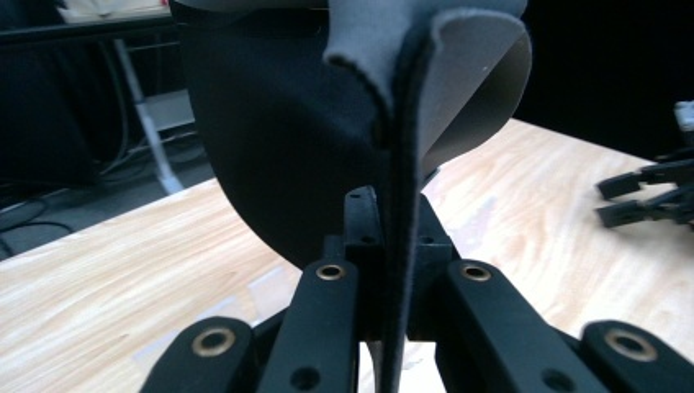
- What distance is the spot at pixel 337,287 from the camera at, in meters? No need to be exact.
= 0.07
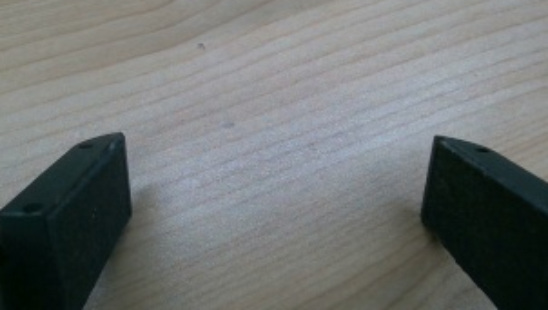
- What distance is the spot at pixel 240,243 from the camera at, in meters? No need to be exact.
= 0.10
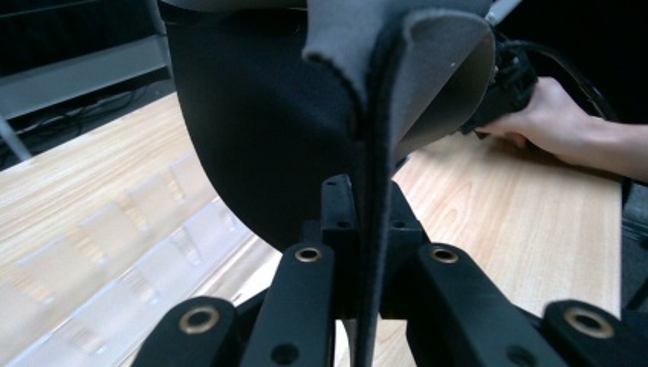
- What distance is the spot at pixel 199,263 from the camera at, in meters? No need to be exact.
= 0.26
